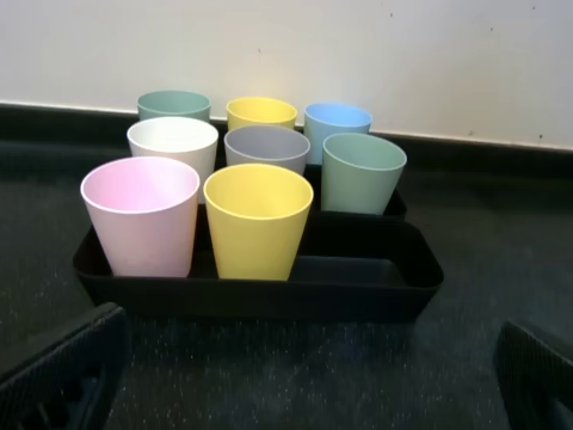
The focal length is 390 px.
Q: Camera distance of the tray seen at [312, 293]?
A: 26.9 cm
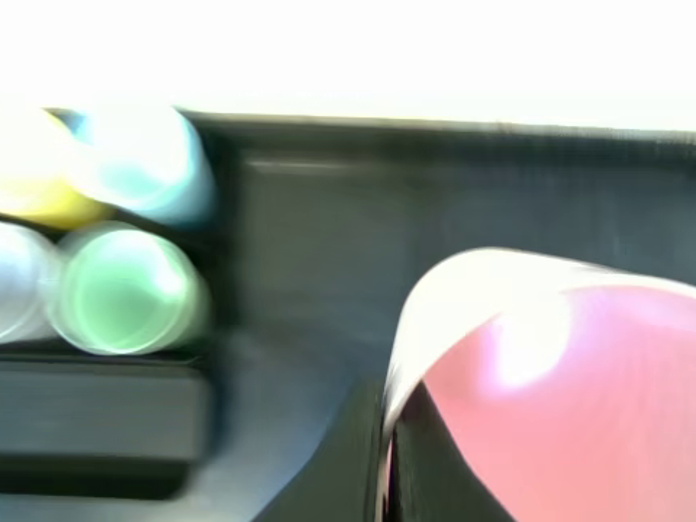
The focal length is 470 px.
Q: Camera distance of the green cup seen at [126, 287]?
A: 30.2 cm
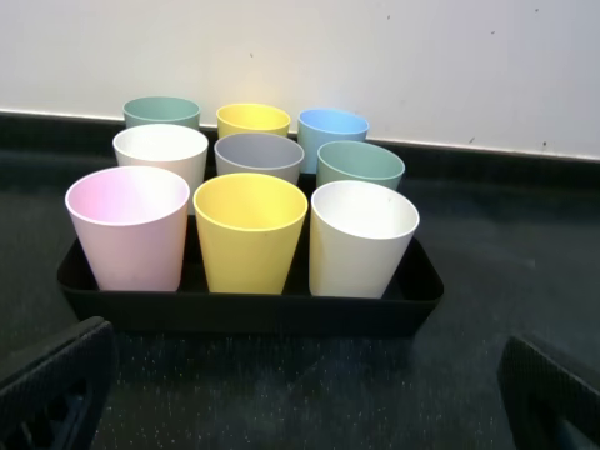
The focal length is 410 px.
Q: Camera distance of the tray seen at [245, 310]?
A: 26.8 cm
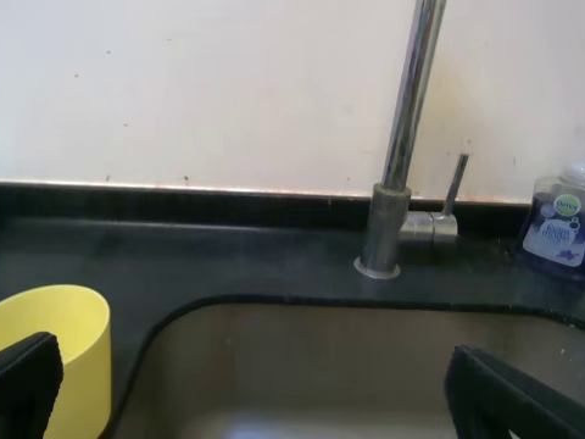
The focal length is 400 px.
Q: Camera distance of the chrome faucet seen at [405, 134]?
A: 37.5 cm
